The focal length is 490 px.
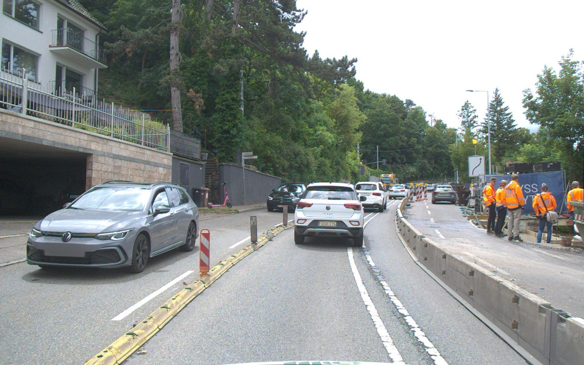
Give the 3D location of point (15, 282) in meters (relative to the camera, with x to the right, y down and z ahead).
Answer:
(-4.19, 1.45, 7.31)

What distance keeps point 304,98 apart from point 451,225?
19.4m

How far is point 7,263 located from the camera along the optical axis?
864 centimetres

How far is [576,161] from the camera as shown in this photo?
86.8 ft

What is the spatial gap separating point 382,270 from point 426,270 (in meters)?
0.83

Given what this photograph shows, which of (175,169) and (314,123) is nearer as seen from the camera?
(175,169)

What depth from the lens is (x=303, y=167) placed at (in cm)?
4148

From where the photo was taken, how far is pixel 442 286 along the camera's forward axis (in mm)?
7679

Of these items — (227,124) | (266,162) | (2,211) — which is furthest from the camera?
(266,162)

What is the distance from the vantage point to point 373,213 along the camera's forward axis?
1061 inches

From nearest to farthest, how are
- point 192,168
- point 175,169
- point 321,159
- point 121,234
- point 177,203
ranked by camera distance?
point 121,234, point 177,203, point 175,169, point 192,168, point 321,159

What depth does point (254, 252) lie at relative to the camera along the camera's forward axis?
10.9 m

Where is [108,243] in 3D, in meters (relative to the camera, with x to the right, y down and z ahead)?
(-3.03, 0.98, 7.89)

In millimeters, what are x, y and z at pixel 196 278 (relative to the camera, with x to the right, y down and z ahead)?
(-1598, 1508, 7855)

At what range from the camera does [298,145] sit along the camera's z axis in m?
41.8

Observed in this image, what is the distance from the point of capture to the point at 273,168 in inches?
1424

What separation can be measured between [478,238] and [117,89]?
107 ft

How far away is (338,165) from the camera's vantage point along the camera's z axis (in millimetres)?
64614

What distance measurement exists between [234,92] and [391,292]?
23092 millimetres

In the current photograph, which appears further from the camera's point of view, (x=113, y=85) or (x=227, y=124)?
(x=113, y=85)

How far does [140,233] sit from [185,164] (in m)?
15.7

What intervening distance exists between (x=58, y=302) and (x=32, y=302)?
0.35 m

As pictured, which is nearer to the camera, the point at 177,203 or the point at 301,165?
the point at 177,203
